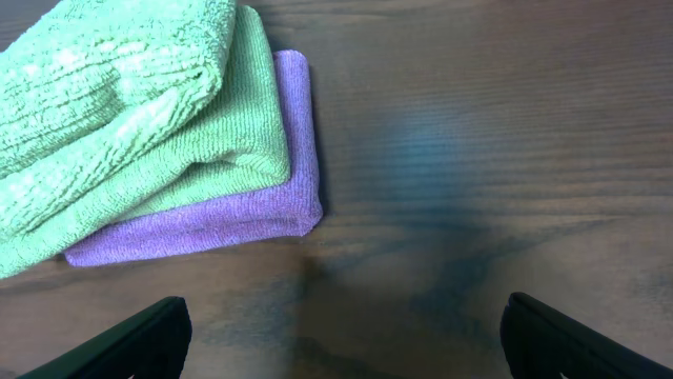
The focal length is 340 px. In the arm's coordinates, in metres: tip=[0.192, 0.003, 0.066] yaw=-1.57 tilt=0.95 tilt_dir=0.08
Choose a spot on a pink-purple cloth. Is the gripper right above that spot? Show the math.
Pink-purple cloth: pixel (229, 220)
Going straight down, the gripper lands at: (354, 336)
Gap right in the picture ≈ -0.061 m
Gap up in the picture ≈ 0.052 m
Picture right, in the arm's axes = (cos(yaw), sin(yaw)) = (cos(-1.57), sin(-1.57)) = (0.001, -1.000)
Picture up, in the arm's axes = (-sin(yaw), cos(yaw)) = (1.000, 0.001)
Move = gap right × picture right + gap up × picture up = -0.061 × (0.001, -1.000) + 0.052 × (1.000, 0.001) = (0.052, 0.061) m
Goal = tip + move = (0.192, 0.003) + (0.052, 0.061) = (0.244, 0.064) m
Length of the move = √(0.052² + 0.061²) = 0.080 m
Lined up (within 0.02 m)? 0.080 ≥ 0.02, so no
